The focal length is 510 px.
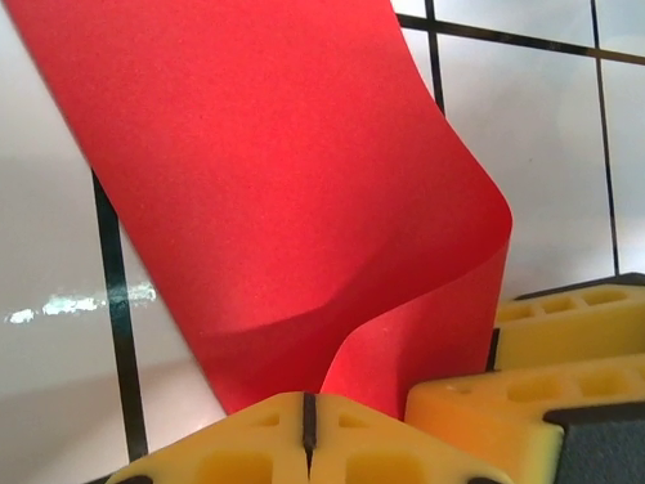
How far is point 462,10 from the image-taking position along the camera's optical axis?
6.37 inches

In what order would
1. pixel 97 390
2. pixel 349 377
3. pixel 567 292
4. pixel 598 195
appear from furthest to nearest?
pixel 598 195 → pixel 567 292 → pixel 349 377 → pixel 97 390

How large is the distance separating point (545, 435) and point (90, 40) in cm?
11.0

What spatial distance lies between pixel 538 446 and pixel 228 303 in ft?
0.216

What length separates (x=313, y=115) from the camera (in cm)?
12.4

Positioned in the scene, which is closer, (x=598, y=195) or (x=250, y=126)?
(x=250, y=126)

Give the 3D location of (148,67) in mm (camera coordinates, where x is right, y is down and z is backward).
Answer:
(-35, -35, -100)

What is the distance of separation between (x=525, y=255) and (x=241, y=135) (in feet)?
0.374

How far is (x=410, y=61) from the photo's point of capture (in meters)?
0.144

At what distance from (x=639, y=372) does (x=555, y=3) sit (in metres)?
0.150

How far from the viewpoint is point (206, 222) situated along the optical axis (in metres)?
0.108

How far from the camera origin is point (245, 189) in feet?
0.371

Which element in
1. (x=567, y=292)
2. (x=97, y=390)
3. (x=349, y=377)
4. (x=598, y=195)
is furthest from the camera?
(x=598, y=195)

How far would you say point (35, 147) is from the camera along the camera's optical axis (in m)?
0.091

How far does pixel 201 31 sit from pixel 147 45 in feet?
0.042

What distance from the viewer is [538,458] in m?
0.091

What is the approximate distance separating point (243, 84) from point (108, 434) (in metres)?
0.078

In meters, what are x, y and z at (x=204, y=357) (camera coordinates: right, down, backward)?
(-0.025, 0.025, -0.108)

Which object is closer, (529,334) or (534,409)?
(534,409)

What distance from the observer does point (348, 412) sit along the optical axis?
0.272 feet

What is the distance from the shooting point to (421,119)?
14.6 cm

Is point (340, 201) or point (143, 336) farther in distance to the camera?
point (340, 201)

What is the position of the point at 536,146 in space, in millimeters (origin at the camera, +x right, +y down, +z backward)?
(76, -34, -184)
